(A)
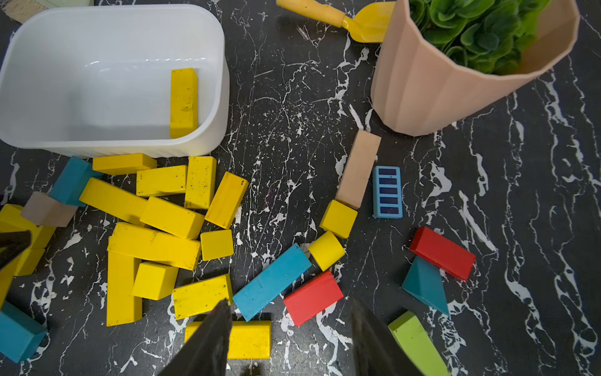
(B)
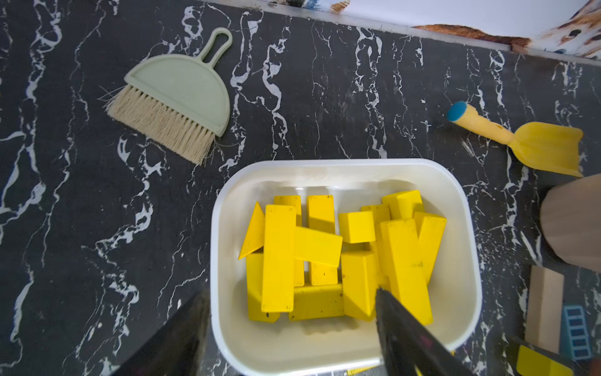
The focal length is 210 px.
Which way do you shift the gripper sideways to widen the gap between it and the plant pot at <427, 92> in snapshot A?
Left.
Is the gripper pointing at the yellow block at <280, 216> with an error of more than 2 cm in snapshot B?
Yes.
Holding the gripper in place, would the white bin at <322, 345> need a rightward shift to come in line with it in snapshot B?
No.
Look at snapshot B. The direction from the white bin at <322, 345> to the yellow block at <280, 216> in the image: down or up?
Up.
